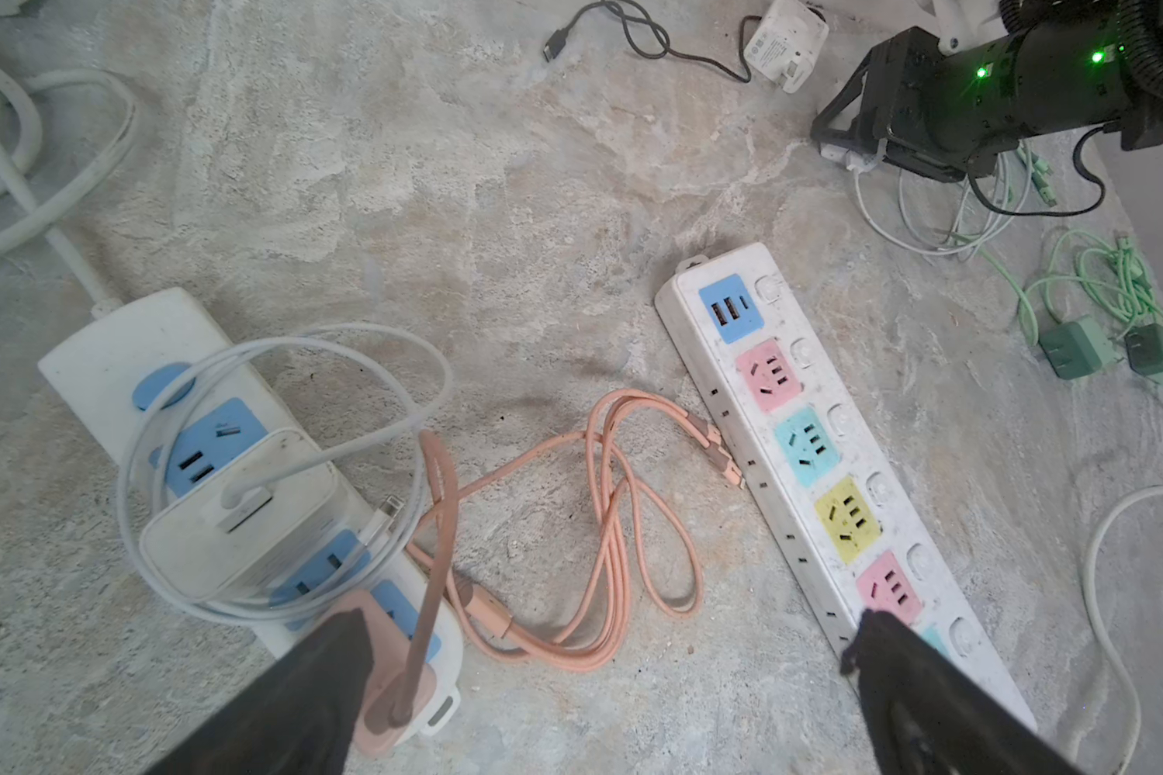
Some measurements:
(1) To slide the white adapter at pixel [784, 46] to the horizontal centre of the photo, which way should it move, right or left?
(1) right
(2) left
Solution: (2)
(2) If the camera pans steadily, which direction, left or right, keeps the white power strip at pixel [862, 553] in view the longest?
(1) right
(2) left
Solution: (1)
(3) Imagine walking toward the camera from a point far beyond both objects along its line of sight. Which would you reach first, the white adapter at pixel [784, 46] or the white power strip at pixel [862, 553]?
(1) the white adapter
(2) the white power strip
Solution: (1)
